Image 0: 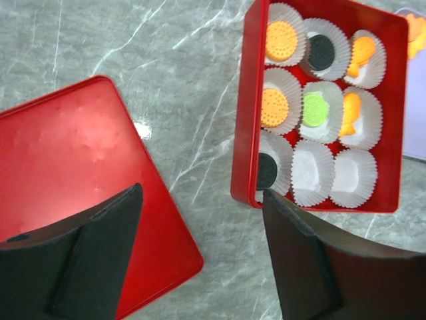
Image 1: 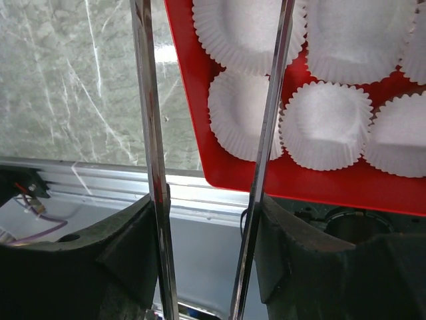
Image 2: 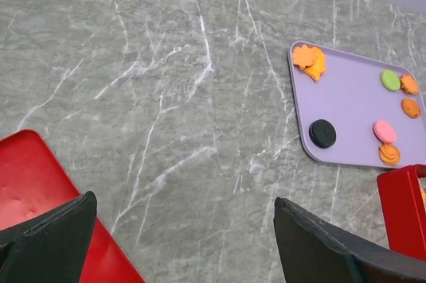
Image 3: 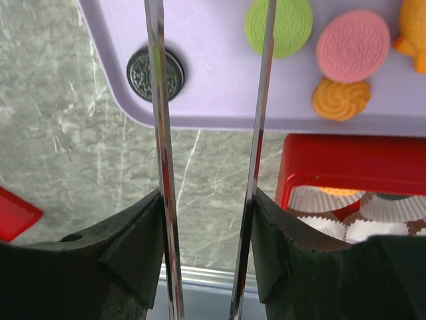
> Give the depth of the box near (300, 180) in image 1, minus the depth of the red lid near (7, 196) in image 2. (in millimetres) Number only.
-89
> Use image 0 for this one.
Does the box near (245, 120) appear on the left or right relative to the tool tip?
right
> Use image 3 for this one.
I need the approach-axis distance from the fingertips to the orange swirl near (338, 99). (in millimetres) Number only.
77
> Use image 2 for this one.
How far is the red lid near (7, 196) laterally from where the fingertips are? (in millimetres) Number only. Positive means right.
-190
